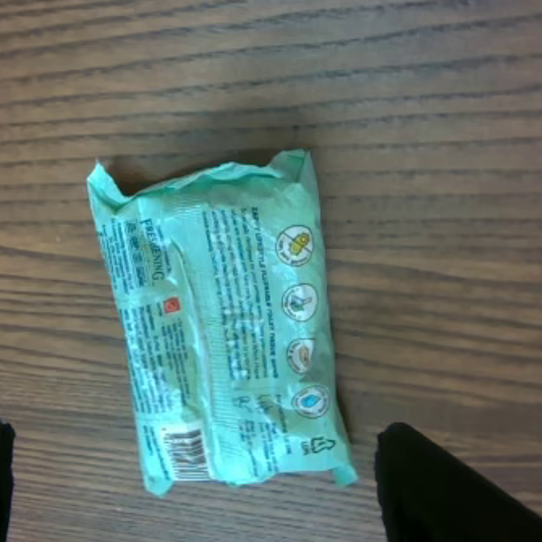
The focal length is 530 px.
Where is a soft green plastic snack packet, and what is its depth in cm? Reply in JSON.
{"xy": [220, 313], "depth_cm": 16.7}
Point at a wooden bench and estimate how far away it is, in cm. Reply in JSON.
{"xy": [503, 128], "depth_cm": 17.1}
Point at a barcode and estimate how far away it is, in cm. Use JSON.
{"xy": [182, 445], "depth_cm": 18.4}
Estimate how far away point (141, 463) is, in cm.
19.5
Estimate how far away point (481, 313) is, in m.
0.184
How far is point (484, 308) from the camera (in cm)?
18.4
